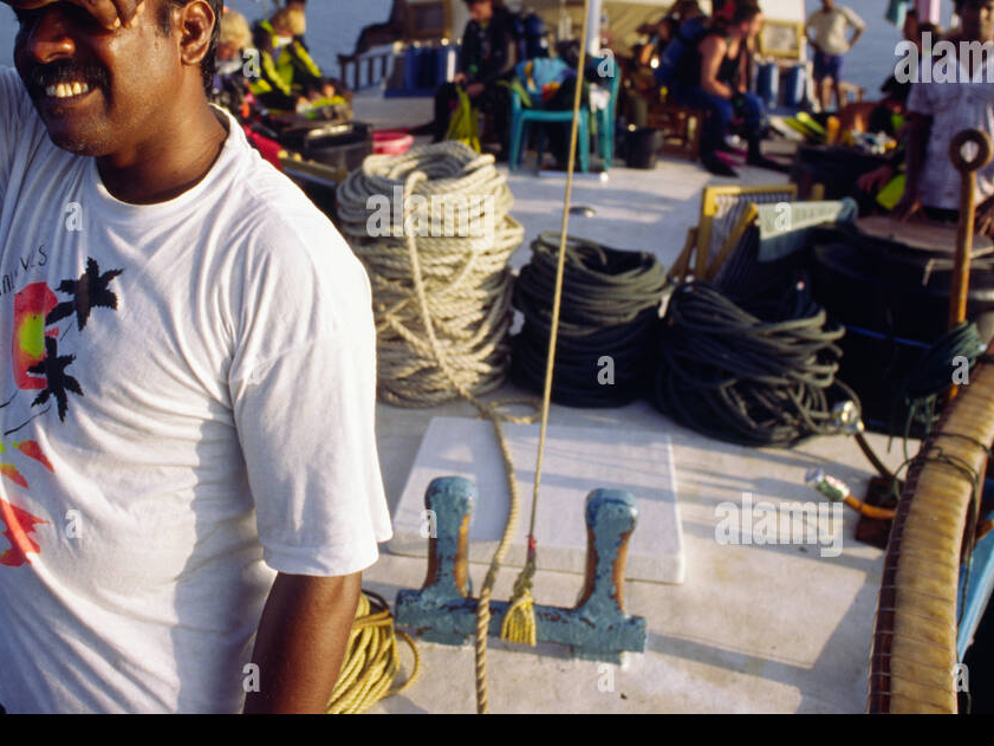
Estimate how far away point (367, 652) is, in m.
2.721
